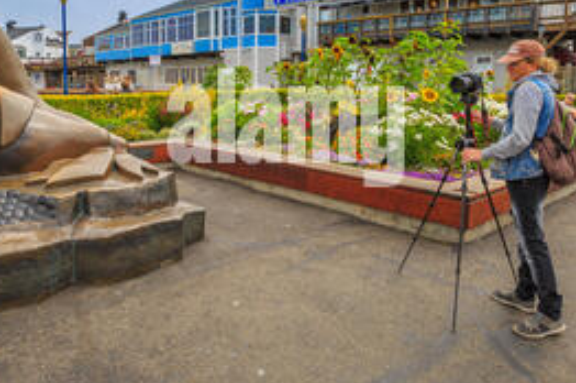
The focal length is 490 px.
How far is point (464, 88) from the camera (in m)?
3.356
